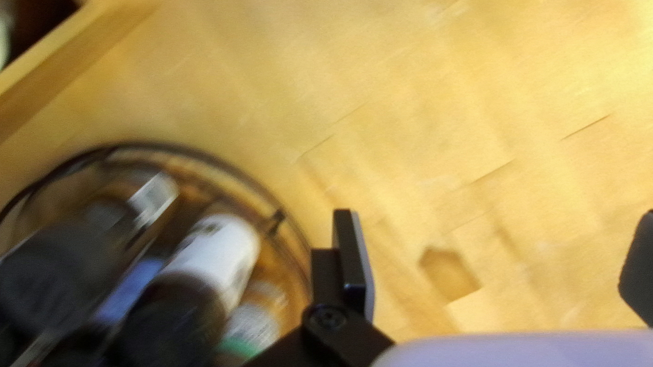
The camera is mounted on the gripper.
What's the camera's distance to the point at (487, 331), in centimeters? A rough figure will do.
36 centimeters.

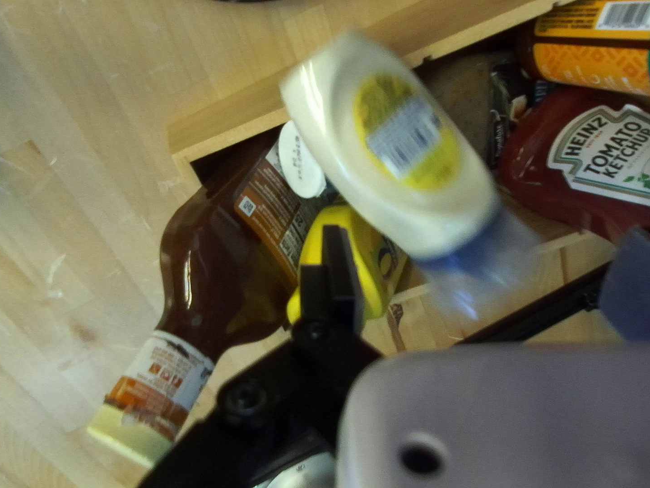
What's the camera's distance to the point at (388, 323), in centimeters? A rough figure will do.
43 centimeters.

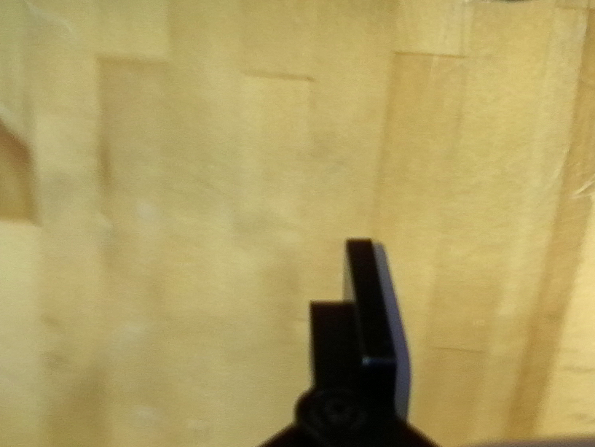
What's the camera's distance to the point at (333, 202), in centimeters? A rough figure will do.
31 centimeters.

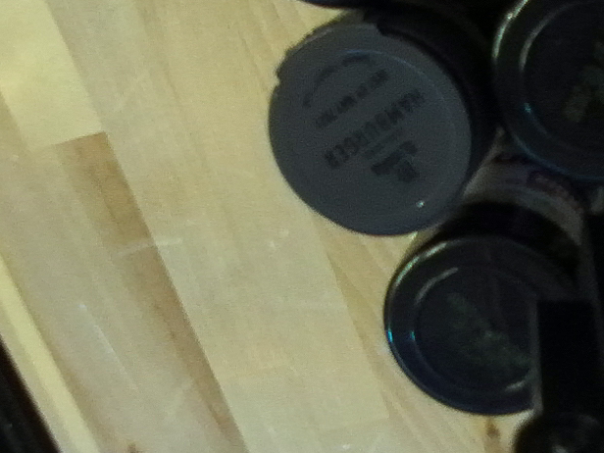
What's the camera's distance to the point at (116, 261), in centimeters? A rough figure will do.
37 centimeters.

